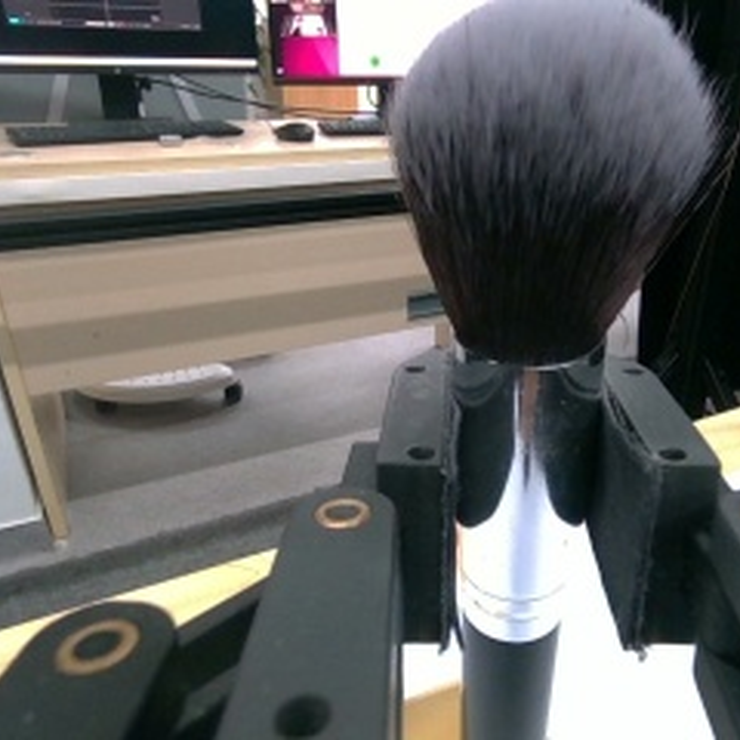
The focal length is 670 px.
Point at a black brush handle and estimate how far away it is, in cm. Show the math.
Position in the image: (507, 667)
Opposite edges: (464, 679), (550, 679)
Size in pixels = 550 − 464 = 86 px
Real size ≈ 1.6 cm
Distance from the camera = focal length × real size / size in pixels = 670 × 1.6 / 86 = 12.5 cm
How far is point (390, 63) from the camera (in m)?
1.609
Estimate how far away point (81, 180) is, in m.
1.057
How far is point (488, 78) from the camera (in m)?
0.069
